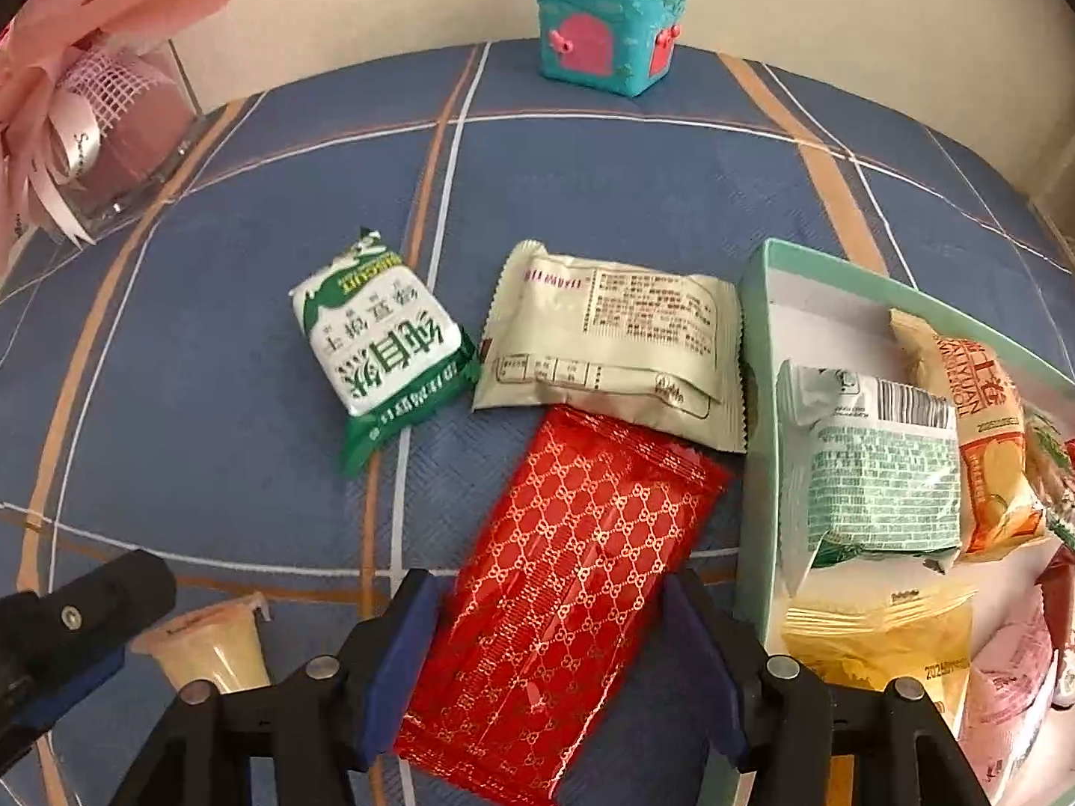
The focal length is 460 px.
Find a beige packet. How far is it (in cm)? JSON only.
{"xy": [642, 346], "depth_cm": 12.6}
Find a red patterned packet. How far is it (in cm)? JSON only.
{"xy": [546, 616], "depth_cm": 11.3}
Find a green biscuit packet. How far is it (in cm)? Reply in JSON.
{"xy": [380, 335], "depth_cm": 12.3}
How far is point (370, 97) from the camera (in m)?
0.219
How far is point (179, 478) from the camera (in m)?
0.134
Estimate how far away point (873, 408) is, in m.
0.103
